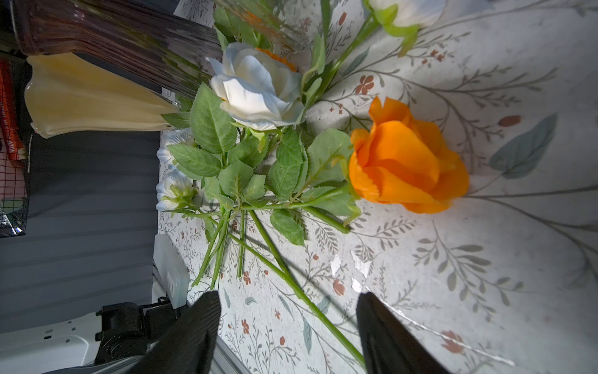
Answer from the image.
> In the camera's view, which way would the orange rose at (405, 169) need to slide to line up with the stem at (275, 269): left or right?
left
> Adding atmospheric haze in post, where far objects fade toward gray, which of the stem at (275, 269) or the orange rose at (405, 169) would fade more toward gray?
the stem
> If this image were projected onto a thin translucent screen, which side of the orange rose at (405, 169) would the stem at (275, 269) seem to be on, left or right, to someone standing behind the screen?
right
